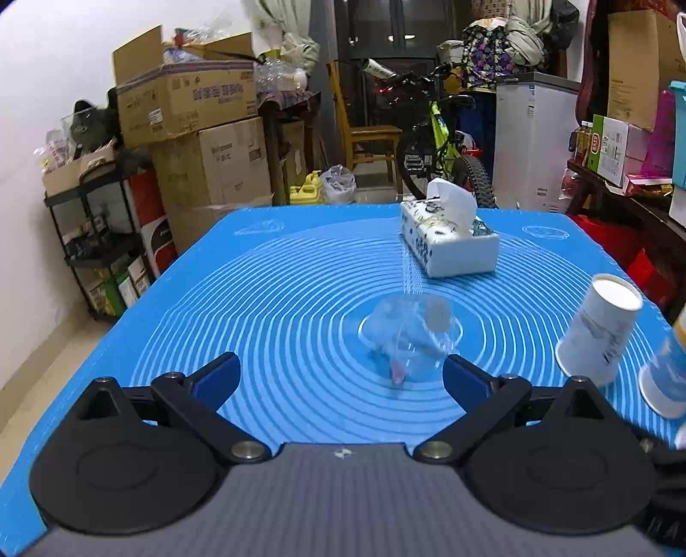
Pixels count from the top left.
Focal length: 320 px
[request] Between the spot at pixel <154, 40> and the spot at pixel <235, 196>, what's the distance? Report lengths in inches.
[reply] Roughly 24.3 inches.
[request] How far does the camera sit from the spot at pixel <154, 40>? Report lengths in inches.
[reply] Roughly 22.8 inches.
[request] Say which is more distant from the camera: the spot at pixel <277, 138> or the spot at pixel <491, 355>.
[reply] The spot at pixel <277, 138>.
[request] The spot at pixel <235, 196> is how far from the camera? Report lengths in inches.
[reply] Roughly 41.1 inches.
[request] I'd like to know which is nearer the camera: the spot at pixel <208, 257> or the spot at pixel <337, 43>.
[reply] The spot at pixel <208, 257>.
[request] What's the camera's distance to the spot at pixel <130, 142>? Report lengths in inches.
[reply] Roughly 30.8 inches.
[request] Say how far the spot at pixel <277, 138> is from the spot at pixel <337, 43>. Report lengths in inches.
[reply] Roughly 57.0 inches.
